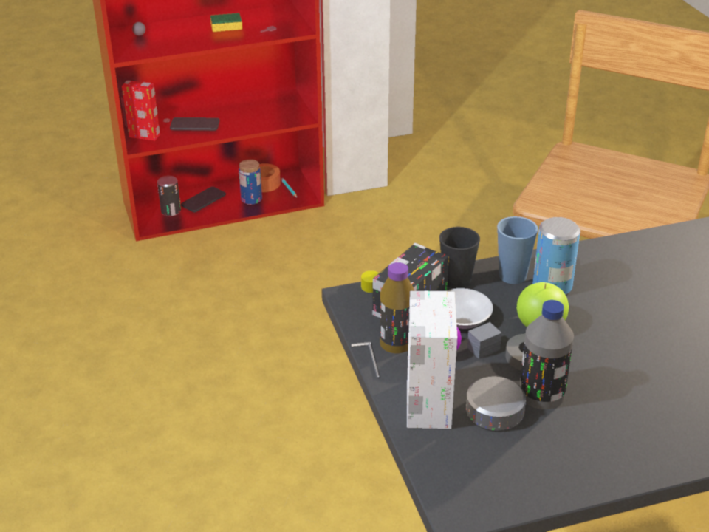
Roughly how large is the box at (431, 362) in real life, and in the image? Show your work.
Physical size ≈ 19.8 cm
Endpoints: (430, 428), (434, 291)
Size in pixels = √((434 - 430)² + (428 - 291)²) = 137 px
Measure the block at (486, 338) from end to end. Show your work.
Physical size ≈ 5.7 cm
Endpoints: (467, 347), (500, 333)
Size in pixels = √((500 - 467)² + (347 - 333)²) = 36 px
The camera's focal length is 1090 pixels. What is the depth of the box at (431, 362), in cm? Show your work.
Depth = focal length × physical size / size in pixels = 1090 × 19.8 / 137 = 157.5 cm
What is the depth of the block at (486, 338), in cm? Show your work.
Depth = focal length × physical size / size in pixels = 1090 × 5.7 / 36 = 172.6 cm
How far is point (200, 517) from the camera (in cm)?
258.9
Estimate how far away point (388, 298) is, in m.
1.657
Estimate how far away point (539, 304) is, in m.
1.708
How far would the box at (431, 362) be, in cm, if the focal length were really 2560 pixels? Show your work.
Depth = focal length × physical size / size in pixels = 2560 × 19.8 / 137 = 370.0 cm
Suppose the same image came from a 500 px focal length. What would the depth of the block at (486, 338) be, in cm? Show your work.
Depth = focal length × physical size / size in pixels = 500 × 5.7 / 36 = 79.2 cm
